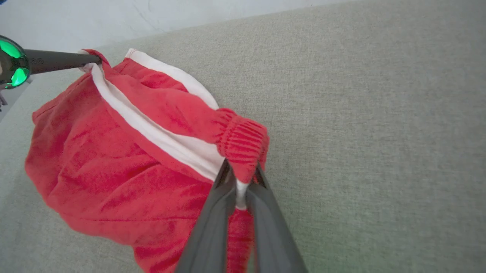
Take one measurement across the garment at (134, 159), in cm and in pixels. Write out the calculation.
Real size ≈ 16.2 cm
Edges: (84, 233), (192, 77)
Apparent size = √((192 − 84)² + (233 − 77)²) = 190 px
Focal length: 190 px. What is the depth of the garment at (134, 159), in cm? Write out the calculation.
Distance = focal length × real size ÷ apparent size = 190 × 16.2 ÷ 190 = 16.2 cm
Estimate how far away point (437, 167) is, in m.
0.110
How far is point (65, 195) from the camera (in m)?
0.152
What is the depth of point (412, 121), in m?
0.128
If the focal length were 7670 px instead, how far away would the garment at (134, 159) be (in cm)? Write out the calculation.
Distance = focal length × real size ÷ apparent size = 7670 × 16.2 ÷ 190 = 654.0 cm
